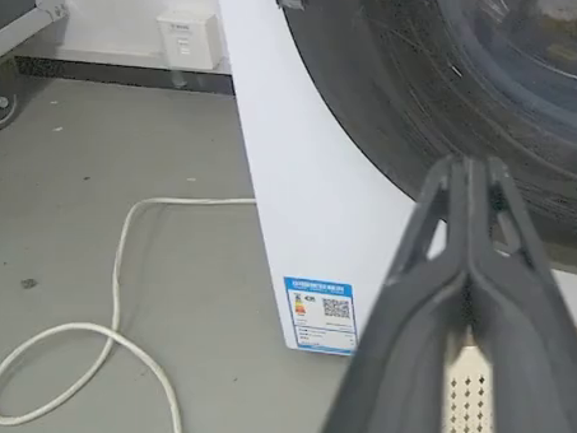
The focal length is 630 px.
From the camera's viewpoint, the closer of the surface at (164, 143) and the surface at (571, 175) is the surface at (571, 175).
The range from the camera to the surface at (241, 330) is thirty-one inches.
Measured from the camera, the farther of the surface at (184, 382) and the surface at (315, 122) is the surface at (184, 382).
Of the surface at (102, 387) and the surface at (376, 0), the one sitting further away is the surface at (102, 387).
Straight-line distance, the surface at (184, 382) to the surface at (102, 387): three inches.
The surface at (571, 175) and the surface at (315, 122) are eight inches apart.
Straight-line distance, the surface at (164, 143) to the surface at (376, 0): thirty-one inches.
